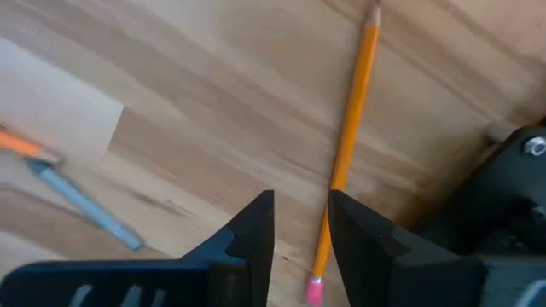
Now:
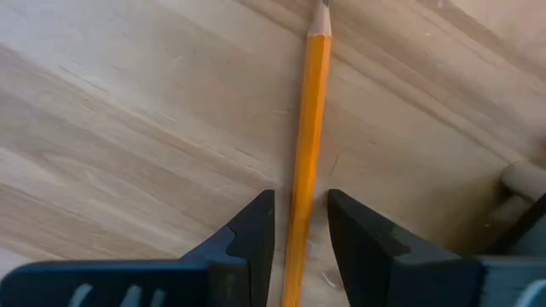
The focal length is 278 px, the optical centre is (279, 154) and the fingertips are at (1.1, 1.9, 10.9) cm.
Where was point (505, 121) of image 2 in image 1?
[492, 91]
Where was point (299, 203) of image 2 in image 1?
[345, 145]
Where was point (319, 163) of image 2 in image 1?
[362, 116]
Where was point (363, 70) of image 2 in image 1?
[397, 50]
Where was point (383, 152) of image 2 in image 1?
[405, 108]
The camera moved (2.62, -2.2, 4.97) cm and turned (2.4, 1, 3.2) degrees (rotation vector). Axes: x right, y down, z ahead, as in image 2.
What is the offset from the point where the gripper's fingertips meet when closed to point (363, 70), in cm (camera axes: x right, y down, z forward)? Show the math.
Same point in image 1: (397, 50)
Lens distortion: small
Corrected for the turn = (397, 50) rotated by (-2.4, -1, -3.2) degrees = (384, 58)
Disparity in x = 384 − 363 = 21 px
Pixels from centre = 384 − 279 = 105 px
Depth = (focal length × move right − pixels from centre × move ahead) ÷ disparity = (278 × 2.62 − 105 × 4.97) ÷ 21 = (728.36 − 521.85) ÷ 21 = 206.51 ÷ 21 = 9.8 cm
Right of the camera = (x − centre x) × depth ÷ focal length = (363 − 279) × 9.8 ÷ 278 = 3.0 cm
Down from the camera = (y − centre y) × depth ÷ focal length = (70 − 154) × 9.8 ÷ 278 = -3.0 cm
From the fingertips = (right, down, depth) − fingertips = (3.0, -3.0, 9.8) − (1.1, 1.9, 10.9) = (1.9, -4.9, -1.1) cm
Between the fingers? no
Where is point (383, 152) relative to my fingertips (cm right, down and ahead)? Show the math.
Same point in image 1: (405, 108)
Lens distortion: small
Corrected for the turn = (405, 108) rotated by (-2.4, -1, -3.2) degrees = (396, 113)
Disparity in y = 113 − 152 = -39 px
Pixels from centre = 113 − 154 = -41 px
Depth = (focal length × move down − pixels from centre × move ahead) ÷ disparity = (278 × (-2.2) − (-41) × 4.97) ÷ (-39) = (-611.6 − (-203.77)) ÷ (-39) = -407.83 ÷ (-39) = 10.5 cm
Right of the camera = (x − centre x) × depth ÷ focal length = (383 − 279) × 10.5 ÷ 278 = 3.9 cm
Down from the camera = (y − centre y) × depth ÷ focal length = (152 − 154) × 10.5 ÷ 278 = -0.1 cm
From the fingertips = (right, down, depth) − fingertips = (3.9, -0.1, 10.5) − (1.1, 1.9, 10.9) = (2.8, -2.0, -0.4) cm
Between the fingers? no
